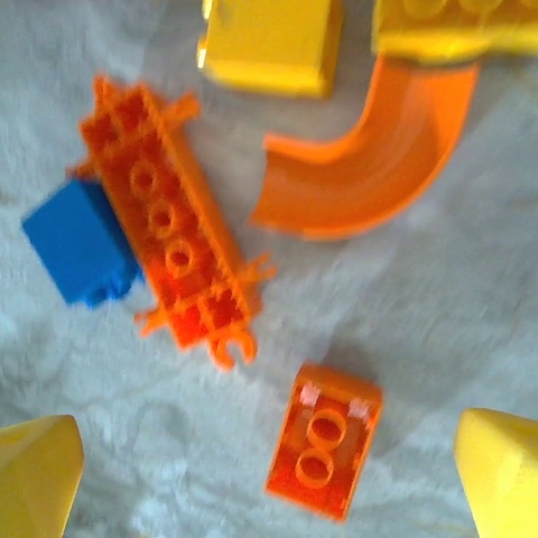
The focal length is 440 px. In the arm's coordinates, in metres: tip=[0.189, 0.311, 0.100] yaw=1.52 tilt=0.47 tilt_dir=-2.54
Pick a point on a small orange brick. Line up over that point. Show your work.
Small orange brick: pixel (324, 441)
Spot straight below the gripper: (329, 342)
Gap right in the image ≈ 0.001 m
Gap up in the image ≈ -0.030 m
Image right, in the arm's axes = (cos(yaw), sin(yaw)) = (cos(1.52), sin(1.52)) = (0.051, 0.999)
Image up, in the arm's axes = (-sin(yaw), cos(yaw)) = (-0.999, 0.051)
Move = gap right × image right + gap up × image up = 0.001 × (0.051, 0.999) + (-0.030) × (-0.999, 0.051) = (0.030, -0.001) m
Goal = tip + move = (0.189, 0.311) + (0.030, -0.001) = (0.219, 0.310) m
Length of the move = √(0.030² + (-0.001)²) = 0.030 m
Lined up before moving (within 0.02 m)? 0.030 ≥ 0.02, so no
